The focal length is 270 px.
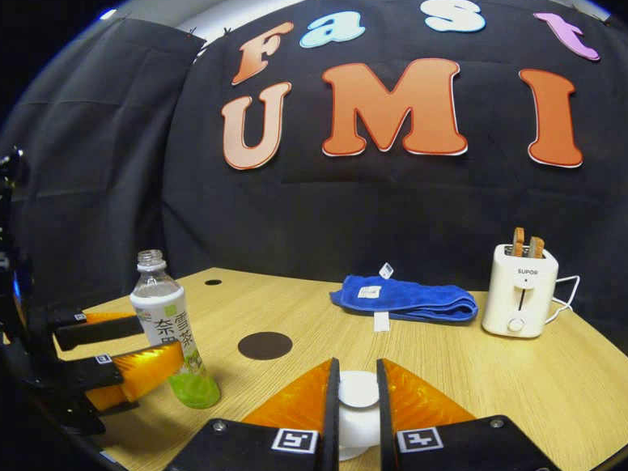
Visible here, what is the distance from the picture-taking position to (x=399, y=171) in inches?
22.55

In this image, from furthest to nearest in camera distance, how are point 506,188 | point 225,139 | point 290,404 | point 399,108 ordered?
point 225,139, point 399,108, point 506,188, point 290,404

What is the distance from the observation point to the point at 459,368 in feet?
0.915

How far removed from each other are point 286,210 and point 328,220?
0.448 ft

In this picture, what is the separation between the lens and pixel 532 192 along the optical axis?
1.360ft

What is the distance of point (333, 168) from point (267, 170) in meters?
0.219

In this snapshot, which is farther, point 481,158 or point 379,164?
point 379,164

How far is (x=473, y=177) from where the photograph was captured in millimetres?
485

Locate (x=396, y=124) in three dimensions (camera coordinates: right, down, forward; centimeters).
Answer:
(18.6, -30.7, 54.7)

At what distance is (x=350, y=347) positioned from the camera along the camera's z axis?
385mm

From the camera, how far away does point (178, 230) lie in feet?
3.218

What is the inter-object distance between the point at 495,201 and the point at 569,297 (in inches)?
13.86

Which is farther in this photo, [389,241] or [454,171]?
[389,241]

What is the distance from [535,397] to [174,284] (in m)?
0.435

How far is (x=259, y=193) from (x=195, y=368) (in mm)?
644

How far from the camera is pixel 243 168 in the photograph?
31.43 inches

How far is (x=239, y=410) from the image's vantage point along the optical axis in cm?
23.3

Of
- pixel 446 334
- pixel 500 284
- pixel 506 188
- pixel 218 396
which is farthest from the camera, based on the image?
pixel 506 188

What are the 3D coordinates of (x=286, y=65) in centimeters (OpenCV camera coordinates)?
(-11.9, -62.9, 67.6)

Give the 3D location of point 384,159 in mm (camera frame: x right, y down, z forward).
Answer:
(165, -212, 584)

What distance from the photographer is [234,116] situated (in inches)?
31.56

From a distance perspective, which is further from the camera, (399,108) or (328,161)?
(328,161)

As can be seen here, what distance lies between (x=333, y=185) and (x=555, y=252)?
60.0 centimetres
